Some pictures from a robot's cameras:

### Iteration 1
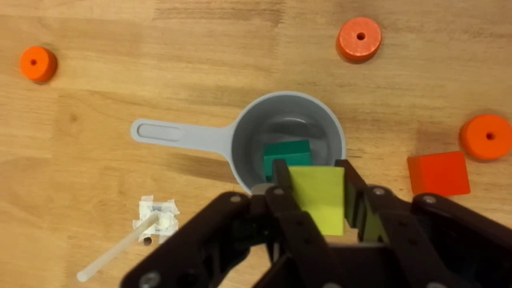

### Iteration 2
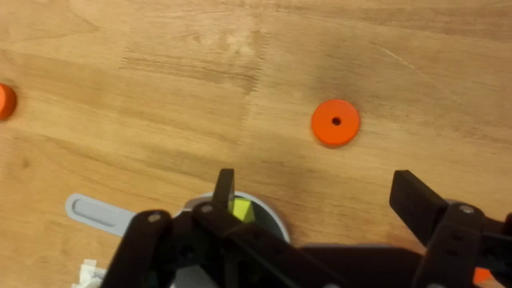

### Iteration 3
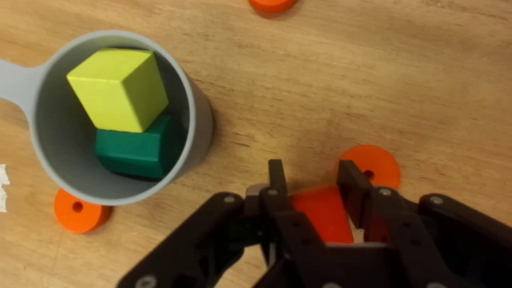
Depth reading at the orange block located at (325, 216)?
6.0 in
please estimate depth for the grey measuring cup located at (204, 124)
6.5 in
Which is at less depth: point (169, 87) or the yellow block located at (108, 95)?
the yellow block located at (108, 95)
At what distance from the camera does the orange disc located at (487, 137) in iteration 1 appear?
9.7 in
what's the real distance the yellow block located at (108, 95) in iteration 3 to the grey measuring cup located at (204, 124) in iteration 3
2.0 in
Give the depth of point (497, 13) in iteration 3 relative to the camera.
6.9 in
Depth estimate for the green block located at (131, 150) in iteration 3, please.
6.4 in
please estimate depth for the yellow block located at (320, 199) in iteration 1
5.9 in
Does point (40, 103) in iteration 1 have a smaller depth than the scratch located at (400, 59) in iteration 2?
no
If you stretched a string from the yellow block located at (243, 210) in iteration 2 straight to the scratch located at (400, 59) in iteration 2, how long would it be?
6.8 in
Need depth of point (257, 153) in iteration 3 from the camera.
7.6 in
